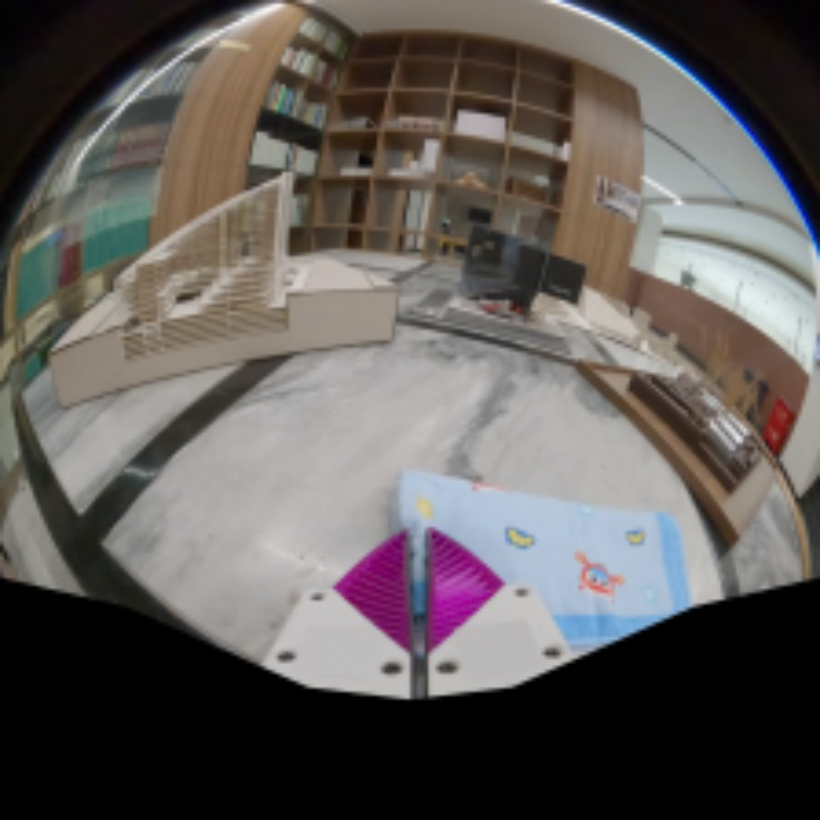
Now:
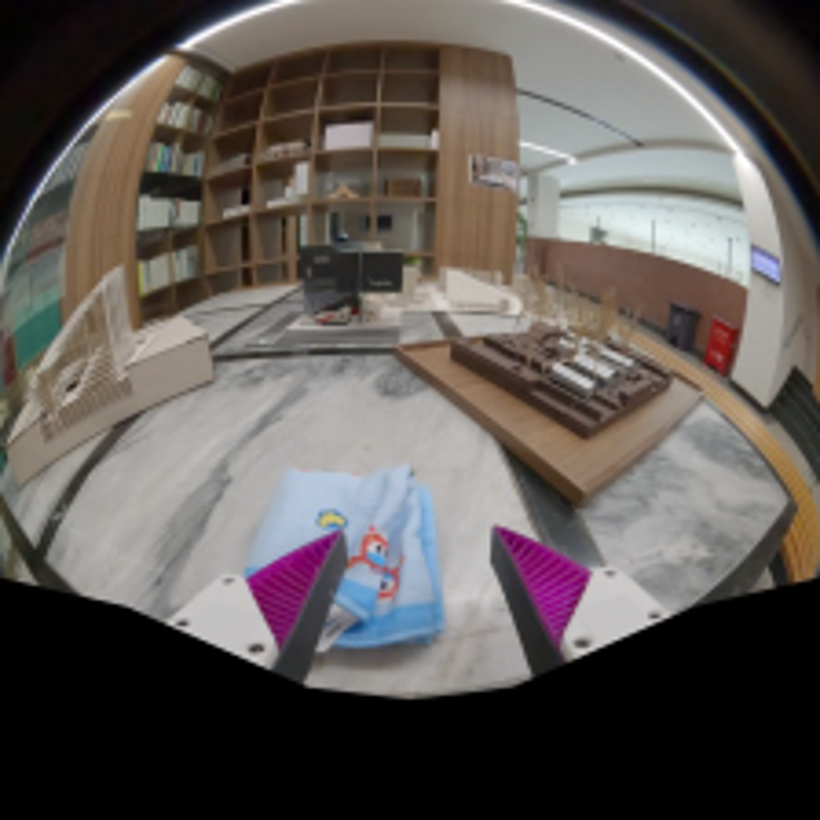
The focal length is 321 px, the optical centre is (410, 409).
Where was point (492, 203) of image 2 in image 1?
[612, 227]
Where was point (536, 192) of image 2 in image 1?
[640, 223]
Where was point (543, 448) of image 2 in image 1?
[711, 495]
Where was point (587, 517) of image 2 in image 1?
[734, 557]
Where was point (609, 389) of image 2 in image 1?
[742, 455]
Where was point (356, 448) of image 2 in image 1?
[596, 465]
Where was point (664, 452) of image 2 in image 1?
[760, 516]
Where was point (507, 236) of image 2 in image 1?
[620, 263]
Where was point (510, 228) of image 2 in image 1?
[624, 257]
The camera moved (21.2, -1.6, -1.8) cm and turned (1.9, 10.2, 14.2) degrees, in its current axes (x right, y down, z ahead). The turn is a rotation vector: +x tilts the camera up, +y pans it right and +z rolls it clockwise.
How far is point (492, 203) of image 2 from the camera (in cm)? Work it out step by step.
In image 1: (612, 227)
Lens distortion: too large to triangulate
Estimated depth ~ 229.1 cm
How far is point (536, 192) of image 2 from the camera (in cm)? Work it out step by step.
In image 1: (640, 223)
Lens distortion: too large to triangulate
Estimated depth ~ 545.6 cm
